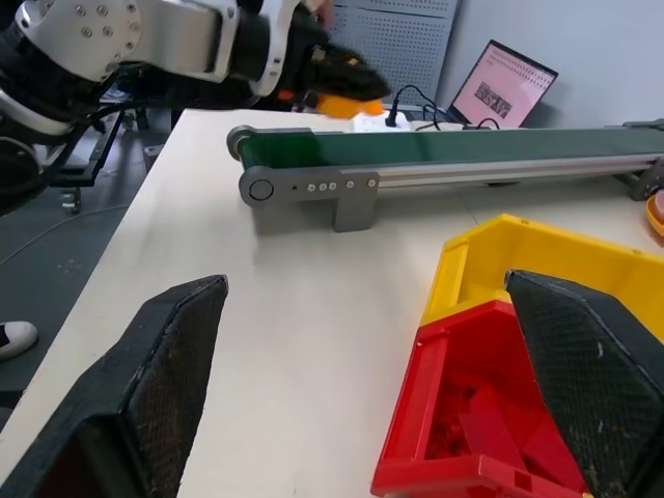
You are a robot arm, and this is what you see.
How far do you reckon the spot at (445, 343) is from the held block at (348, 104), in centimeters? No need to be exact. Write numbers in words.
Twenty-two centimetres.
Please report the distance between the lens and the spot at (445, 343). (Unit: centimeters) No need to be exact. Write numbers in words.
Twenty-seven centimetres.
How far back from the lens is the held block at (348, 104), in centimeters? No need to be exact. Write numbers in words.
Thirty-six centimetres.
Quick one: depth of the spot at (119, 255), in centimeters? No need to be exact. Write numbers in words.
Thirty-eight centimetres.
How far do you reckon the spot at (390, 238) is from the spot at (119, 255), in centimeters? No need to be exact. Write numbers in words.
Twenty-seven centimetres.
